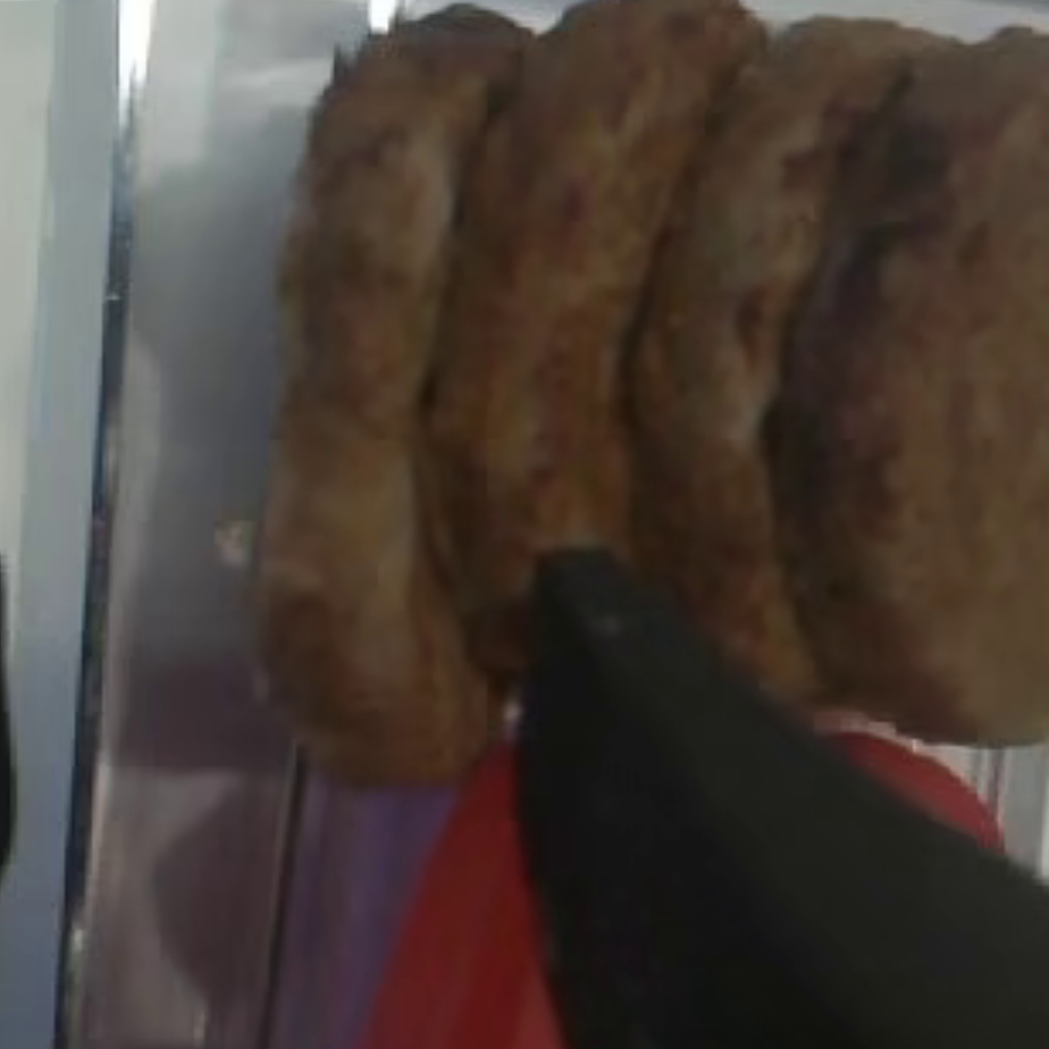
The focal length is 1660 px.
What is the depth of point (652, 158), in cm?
17.7
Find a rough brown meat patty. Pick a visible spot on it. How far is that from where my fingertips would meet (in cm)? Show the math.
Where the fingertips would meet: pixel (272, 674), depth ≈ 12.2 cm
Rough brown meat patty: pixel (379, 689), depth ≈ 16.1 cm
Forward = object depth - fingertip depth = 16.1 - 12.2 = 3.9 cm
Right of the fingertips ≈ 1.0 cm
Down from the fingertips ≈ 0.9 cm
Total distance = sqrt(forward^2 + right^2 + down^2) = sqrt(3.9^2 + 1.0^2 + 0.9^2) = 4.1 cm
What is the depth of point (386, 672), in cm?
16.0
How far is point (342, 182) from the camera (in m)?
0.155
